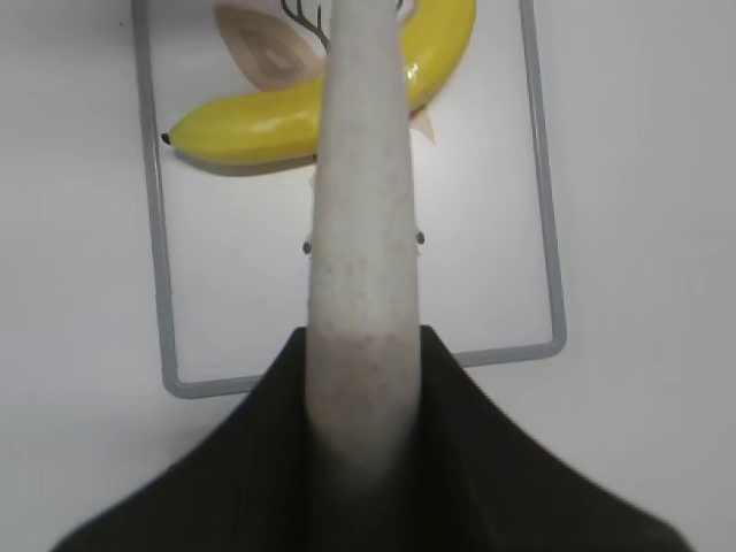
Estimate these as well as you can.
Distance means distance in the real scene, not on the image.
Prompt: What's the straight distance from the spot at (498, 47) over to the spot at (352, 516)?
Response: approx. 296 mm

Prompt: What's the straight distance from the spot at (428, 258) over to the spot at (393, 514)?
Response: approx. 237 mm

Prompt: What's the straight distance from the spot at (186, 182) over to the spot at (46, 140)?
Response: approx. 79 mm

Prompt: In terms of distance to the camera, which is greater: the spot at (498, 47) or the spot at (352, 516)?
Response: the spot at (498, 47)

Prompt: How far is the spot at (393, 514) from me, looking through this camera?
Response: approx. 83 mm

